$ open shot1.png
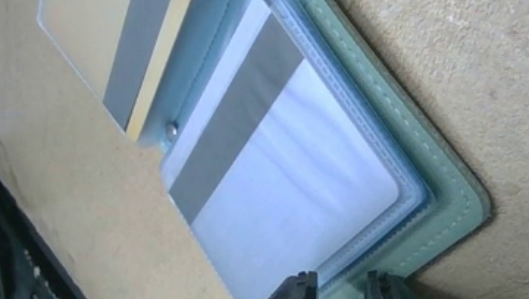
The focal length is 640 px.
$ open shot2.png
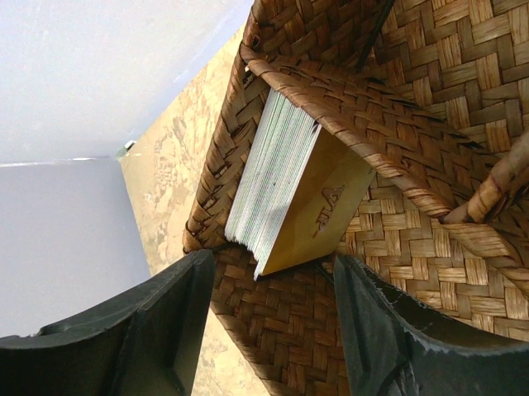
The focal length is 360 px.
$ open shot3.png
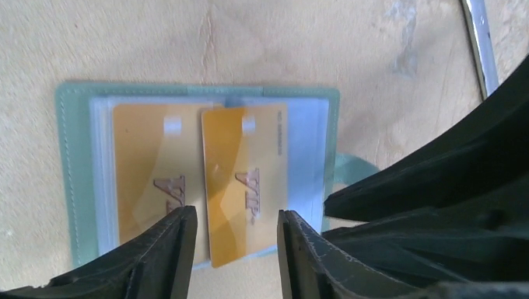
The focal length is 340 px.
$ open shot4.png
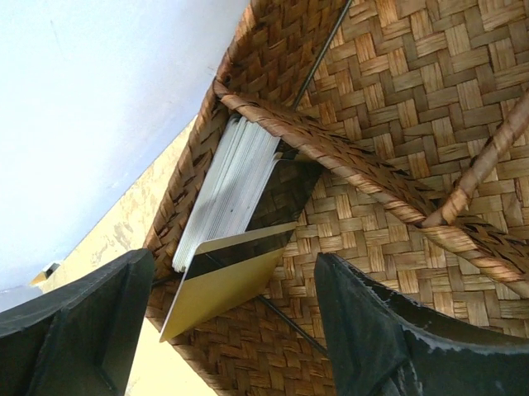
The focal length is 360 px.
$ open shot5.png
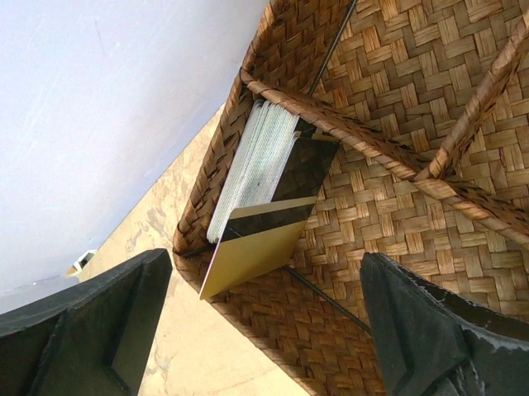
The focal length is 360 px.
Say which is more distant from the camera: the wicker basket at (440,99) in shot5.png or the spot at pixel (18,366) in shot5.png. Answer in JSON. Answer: {"estimate": "wicker basket at (440,99) in shot5.png"}
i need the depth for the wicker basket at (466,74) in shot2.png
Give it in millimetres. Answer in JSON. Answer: {"estimate_mm": 141}
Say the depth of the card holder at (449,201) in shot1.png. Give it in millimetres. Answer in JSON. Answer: {"estimate_mm": 124}
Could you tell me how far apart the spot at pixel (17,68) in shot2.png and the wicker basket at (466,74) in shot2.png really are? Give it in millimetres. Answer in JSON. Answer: {"estimate_mm": 268}
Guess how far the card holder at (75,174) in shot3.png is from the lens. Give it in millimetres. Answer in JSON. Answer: {"estimate_mm": 151}
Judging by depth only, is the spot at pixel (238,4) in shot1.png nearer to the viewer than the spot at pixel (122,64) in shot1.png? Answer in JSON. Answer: {"estimate": true}
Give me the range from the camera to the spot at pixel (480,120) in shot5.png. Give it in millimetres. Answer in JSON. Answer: {"estimate_mm": 142}
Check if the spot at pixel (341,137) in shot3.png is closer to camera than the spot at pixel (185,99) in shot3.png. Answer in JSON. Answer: {"estimate": false}
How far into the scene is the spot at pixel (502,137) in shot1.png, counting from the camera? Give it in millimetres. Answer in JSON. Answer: {"estimate_mm": 113}
